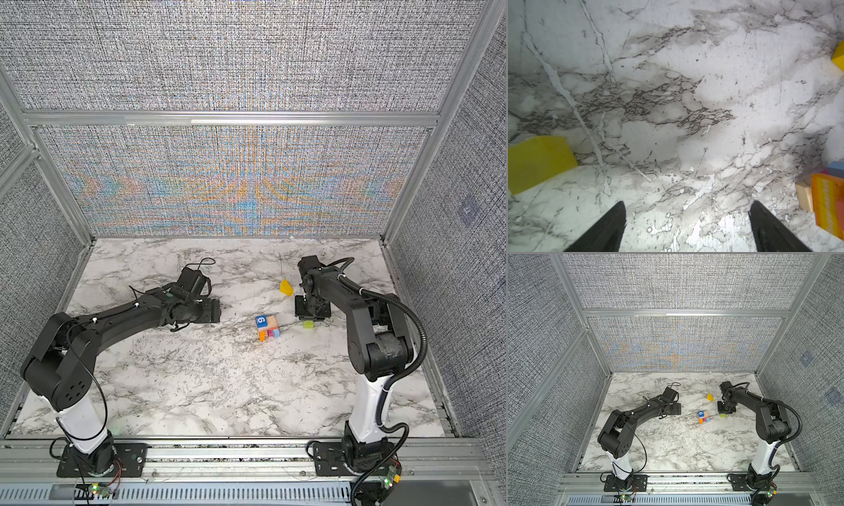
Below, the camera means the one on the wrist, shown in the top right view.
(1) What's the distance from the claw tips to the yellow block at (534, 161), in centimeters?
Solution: 11.2 centimeters
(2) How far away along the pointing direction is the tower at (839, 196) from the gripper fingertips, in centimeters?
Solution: 3.6 centimeters
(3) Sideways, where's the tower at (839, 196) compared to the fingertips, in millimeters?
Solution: right 157 millimeters
